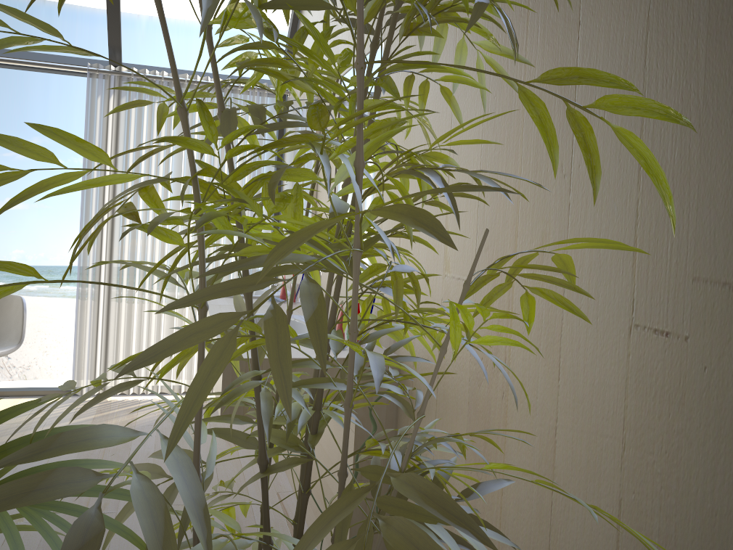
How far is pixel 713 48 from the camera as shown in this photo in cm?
84

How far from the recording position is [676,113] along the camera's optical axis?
0.44m

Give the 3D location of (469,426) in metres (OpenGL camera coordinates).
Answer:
(0.24, -0.35, -1.52)

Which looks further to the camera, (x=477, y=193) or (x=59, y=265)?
(x=59, y=265)

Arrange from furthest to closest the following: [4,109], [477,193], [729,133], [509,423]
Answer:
[4,109] → [477,193] → [509,423] → [729,133]

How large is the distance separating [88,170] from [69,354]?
47.3ft

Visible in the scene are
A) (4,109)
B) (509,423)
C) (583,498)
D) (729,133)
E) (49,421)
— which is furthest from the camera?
(4,109)

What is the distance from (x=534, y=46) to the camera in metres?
1.27

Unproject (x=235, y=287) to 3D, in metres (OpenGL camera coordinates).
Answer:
(-0.10, -0.01, -0.48)

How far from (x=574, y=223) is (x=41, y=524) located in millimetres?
905

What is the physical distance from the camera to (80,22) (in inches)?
518

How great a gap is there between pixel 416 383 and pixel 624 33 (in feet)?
3.69

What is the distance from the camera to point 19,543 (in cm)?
61

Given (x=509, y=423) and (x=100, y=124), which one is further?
(x=100, y=124)

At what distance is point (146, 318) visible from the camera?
4.17 m

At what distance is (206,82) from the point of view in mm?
4100

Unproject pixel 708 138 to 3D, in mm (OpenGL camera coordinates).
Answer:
(455, 181, -845)

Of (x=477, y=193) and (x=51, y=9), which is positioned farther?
(x=51, y=9)

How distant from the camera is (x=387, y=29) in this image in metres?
2.21

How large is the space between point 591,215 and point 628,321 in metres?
0.20

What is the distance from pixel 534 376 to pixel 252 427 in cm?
60

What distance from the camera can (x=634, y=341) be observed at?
979mm

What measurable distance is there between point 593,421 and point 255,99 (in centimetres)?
360
